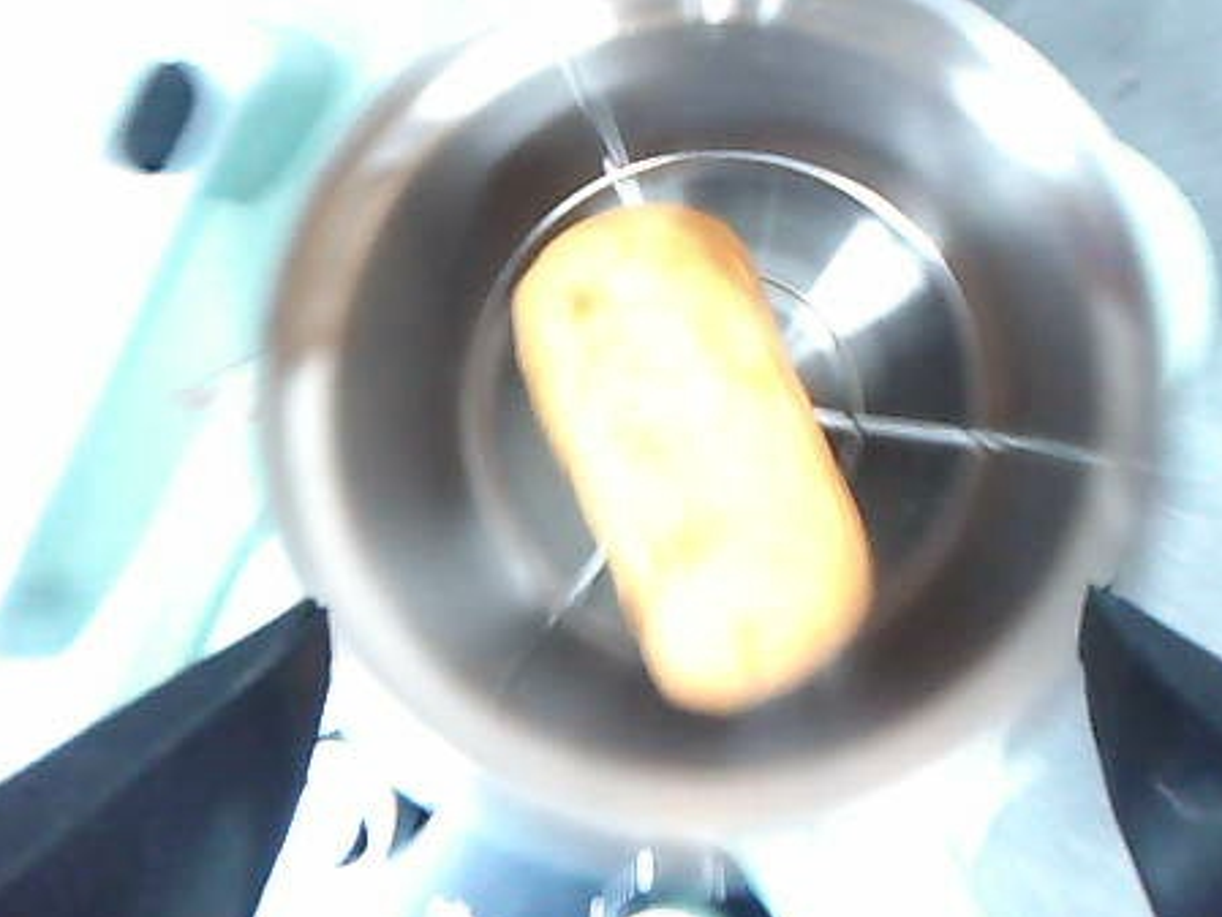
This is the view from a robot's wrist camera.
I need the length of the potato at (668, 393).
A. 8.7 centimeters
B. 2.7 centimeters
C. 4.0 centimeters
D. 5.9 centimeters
A
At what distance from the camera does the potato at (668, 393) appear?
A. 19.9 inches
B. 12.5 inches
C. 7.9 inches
C
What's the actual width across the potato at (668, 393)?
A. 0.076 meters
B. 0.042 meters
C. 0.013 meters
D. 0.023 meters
B
